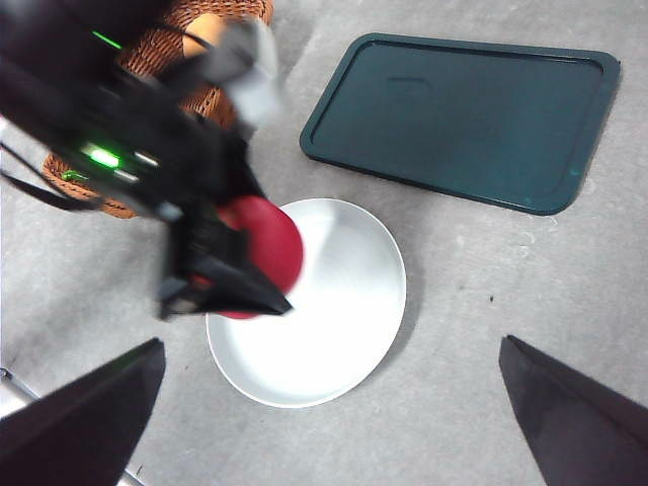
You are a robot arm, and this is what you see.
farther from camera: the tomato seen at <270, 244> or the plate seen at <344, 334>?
plate

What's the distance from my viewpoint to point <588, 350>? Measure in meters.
0.319

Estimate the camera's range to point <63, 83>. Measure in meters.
0.203

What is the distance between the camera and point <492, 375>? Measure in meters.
0.334

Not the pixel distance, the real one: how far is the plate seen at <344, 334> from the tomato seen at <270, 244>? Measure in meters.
0.138

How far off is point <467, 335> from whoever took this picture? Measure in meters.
0.351

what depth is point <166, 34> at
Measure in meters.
0.585

